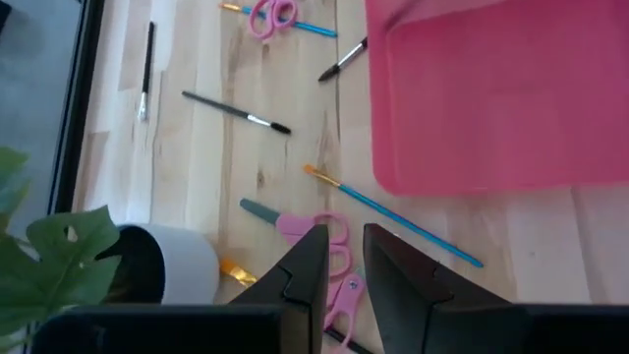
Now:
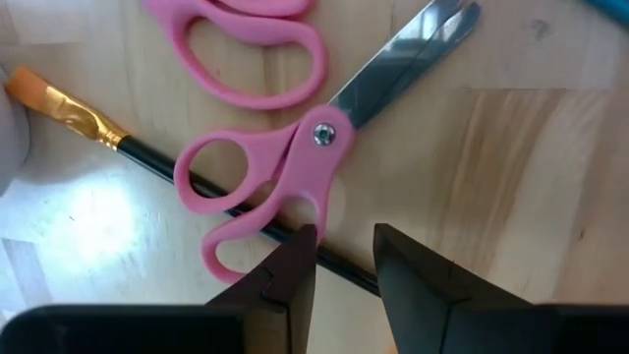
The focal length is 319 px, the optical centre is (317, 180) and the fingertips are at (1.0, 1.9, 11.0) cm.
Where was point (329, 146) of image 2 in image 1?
[355, 288]
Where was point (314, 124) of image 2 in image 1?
[349, 280]
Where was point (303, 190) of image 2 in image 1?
[345, 308]
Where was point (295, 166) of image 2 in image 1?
[342, 298]
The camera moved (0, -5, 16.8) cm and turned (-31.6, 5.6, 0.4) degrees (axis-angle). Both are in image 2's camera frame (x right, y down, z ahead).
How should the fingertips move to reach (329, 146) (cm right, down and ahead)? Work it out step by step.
Same point in image 1: (355, 288)
Lens distortion: small
Corrected for the turn = (355, 288) rotated by (31.6, -5.6, -0.4) degrees = (322, 107)
Shift in y = 107 - 146 = -39 px
Pixels from centre = 107 - 180 = -73 px
Depth = (focal length · move down - pixels from centre · move ahead) / shift = (319 · (-5) - (-73) · 16.8) / (-39) = (-1595 - (-1226.4)) / (-39) = -368.6 / (-39) = 9.5 cm
Right of the camera = (x - centre x) · depth / focal length = (329 - 317) · 9.5 / 319 = 0.4 cm
Down from the camera = (y - centre y) · depth / focal length = (146 - 180) · 9.5 / 319 = -1.0 cm
Offset = (right, down, depth) - fingertips = (0.4, -1.0, 9.5) - (1.0, 1.9, 11.0) = (-0.6, -2.9, -1.5) cm
Between the fingers? no
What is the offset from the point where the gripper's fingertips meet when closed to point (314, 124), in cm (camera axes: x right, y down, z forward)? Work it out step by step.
Same point in image 1: (349, 280)
Lens distortion: small
Corrected for the turn = (349, 280) rotated by (31.6, -5.6, -0.4) degrees = (317, 99)
Shift in y = 99 - 124 = -25 px
Pixels from centre = 99 - 180 = -81 px
Depth = (focal length · move down - pixels from centre · move ahead) / shift = (319 · (-5) - (-81) · 16.8) / (-25) = (-1595 - (-1360.8)) / (-25) = -234.2 / (-25) = 9.4 cm
Right of the camera = (x - centre x) · depth / focal length = (314 - 317) · 9.4 / 319 = -0.1 cm
Down from the camera = (y - centre y) · depth / focal length = (124 - 180) · 9.4 / 319 = -1.7 cm
Offset = (right, down, depth) - fingertips = (-0.1, -1.7, 9.4) - (1.0, 1.9, 11.0) = (-1.1, -3.6, -1.6) cm
Between the fingers? no
